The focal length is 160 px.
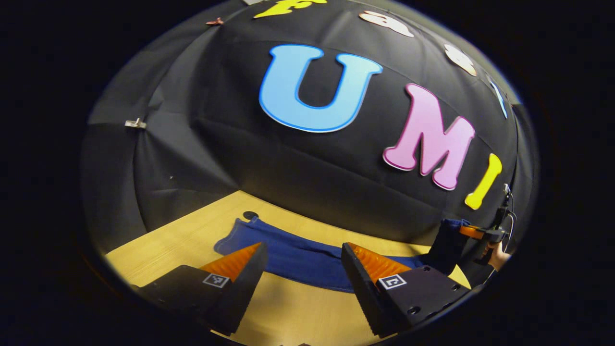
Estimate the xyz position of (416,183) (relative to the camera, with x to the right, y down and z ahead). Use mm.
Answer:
(350, 29, 402)

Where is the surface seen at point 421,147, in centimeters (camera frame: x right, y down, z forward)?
(33.7, -9.5, 35.6)

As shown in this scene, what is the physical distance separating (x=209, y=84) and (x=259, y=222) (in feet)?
1.971

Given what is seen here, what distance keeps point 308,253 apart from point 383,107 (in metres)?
0.499

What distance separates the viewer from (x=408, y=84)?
0.973 feet

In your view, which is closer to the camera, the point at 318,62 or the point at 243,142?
the point at 318,62

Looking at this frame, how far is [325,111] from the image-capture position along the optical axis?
37.3 centimetres

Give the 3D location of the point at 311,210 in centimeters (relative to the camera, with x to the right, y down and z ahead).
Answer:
(1.5, 14.4, 55.2)

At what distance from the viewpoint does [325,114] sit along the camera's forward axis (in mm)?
376

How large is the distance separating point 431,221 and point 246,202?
75.7cm

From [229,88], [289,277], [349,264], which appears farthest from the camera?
[229,88]

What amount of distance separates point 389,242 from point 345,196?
0.343 meters

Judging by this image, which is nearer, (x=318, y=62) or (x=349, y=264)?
(x=349, y=264)

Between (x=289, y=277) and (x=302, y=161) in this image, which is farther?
(x=302, y=161)

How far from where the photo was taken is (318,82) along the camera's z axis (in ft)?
1.145

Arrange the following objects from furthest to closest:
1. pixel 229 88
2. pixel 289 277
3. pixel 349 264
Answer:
pixel 229 88 > pixel 289 277 > pixel 349 264

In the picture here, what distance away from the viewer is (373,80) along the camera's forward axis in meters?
0.319

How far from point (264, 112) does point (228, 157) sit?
239 mm

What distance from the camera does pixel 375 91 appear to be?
0.330 meters

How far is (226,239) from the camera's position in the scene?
339 mm

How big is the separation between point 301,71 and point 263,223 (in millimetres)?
521

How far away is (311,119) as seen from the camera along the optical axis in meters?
0.386

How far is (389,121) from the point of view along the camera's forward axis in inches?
13.91
